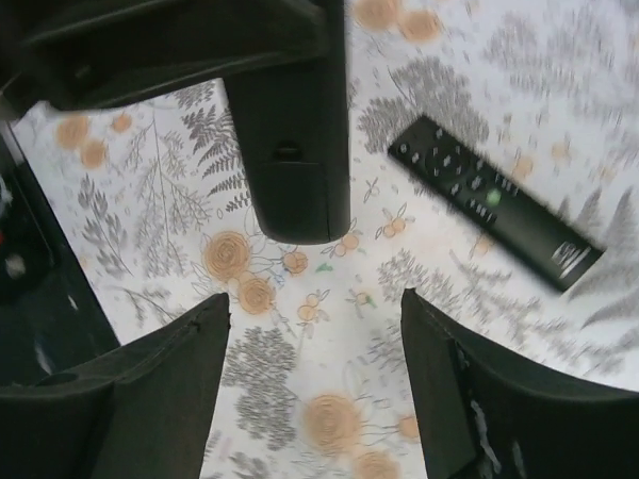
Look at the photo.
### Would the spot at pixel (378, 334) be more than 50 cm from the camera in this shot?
no

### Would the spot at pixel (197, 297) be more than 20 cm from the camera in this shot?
yes

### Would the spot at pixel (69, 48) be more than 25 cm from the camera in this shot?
no

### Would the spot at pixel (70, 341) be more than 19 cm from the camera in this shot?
yes

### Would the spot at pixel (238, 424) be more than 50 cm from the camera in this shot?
no

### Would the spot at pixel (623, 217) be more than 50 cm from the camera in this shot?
no

